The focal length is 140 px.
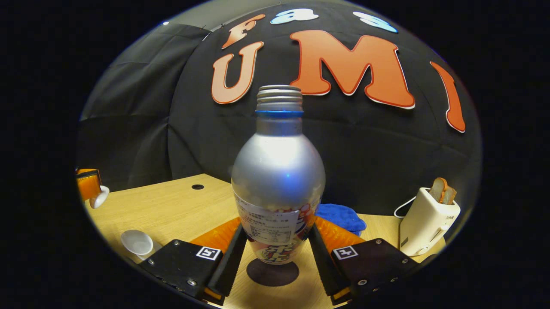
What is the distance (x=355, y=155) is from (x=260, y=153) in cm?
32.1

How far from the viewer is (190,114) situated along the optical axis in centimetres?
52.2

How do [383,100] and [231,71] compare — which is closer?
[383,100]

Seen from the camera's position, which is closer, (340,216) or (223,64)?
(340,216)

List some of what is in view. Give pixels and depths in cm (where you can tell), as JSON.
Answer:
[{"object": "table", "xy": [172, 201], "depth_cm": 32.5}, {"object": "coaster", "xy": [272, 274]}, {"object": "white toaster", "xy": [427, 223]}, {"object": "open white teacup", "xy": [136, 243]}, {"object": "water bottle", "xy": [278, 176]}]

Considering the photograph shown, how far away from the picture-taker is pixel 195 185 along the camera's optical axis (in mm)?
475

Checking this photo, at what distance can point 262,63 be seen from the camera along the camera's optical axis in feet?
1.127

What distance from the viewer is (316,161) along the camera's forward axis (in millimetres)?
83

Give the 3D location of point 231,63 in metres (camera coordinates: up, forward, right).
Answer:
(0.422, 0.399, -0.178)

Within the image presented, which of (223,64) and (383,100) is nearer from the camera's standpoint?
(383,100)

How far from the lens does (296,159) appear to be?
7.5cm

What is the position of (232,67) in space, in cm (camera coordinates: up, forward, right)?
(39.5, 40.1, -16.8)

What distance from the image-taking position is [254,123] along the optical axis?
1.373ft

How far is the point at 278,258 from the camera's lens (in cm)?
10.5

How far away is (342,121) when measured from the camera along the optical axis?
30.5 centimetres

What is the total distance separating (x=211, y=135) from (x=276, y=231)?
20.33 inches

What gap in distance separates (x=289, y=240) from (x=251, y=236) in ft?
0.106
